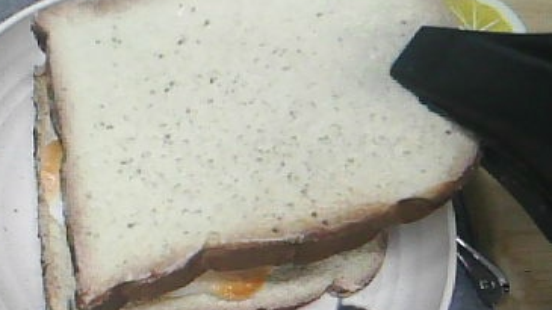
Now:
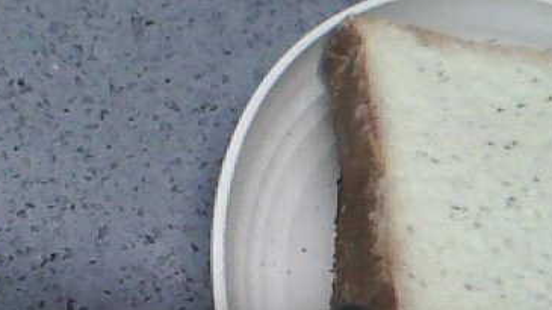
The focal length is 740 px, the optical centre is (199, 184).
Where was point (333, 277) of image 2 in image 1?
[38, 222]
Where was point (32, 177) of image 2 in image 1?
out of view
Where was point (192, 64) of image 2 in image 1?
out of view
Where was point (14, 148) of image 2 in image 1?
out of view
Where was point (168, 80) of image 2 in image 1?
out of view
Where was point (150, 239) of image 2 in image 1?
out of view
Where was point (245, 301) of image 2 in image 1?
out of view
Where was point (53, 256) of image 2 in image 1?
out of view
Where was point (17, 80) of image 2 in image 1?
out of view
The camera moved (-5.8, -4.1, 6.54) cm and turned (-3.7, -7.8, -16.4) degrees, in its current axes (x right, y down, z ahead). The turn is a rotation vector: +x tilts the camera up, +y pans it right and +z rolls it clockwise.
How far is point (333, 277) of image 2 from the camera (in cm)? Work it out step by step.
Same point in image 1: (38, 222)
Lens distortion: small
Without the rotation = (38, 222) rotated by (3.7, 7.8, 16.4) degrees = (142, 143)
Shift in x = 142 - 333 = -191 px
Pixels from centre = 142 - 199 = -57 px
Depth = (focal length * move right - pixels from centre * move ahead) / shift = (740 * (-5.8) - (-57) * 6.54) / (-191) = (-4292 - (-372.78)) / (-191) = -3919.22 / (-191) = 20.5 cm
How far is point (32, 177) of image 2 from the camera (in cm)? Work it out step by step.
Same point in image 1: out of view, so can't triangulate
Estimated depth ~ 20.8 cm
